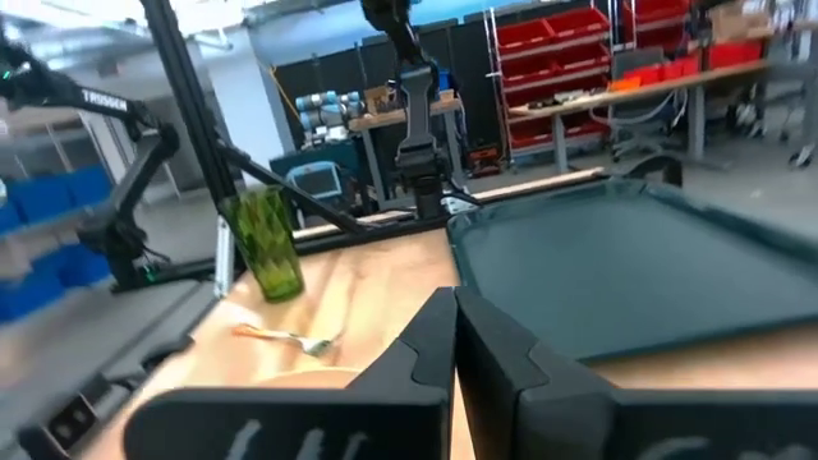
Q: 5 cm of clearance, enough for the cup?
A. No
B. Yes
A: A. No
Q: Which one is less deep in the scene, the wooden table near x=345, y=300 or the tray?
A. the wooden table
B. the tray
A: B. the tray
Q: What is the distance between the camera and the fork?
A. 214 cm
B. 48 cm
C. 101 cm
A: B. 48 cm
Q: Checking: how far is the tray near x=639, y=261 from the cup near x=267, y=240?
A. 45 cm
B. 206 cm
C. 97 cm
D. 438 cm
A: A. 45 cm
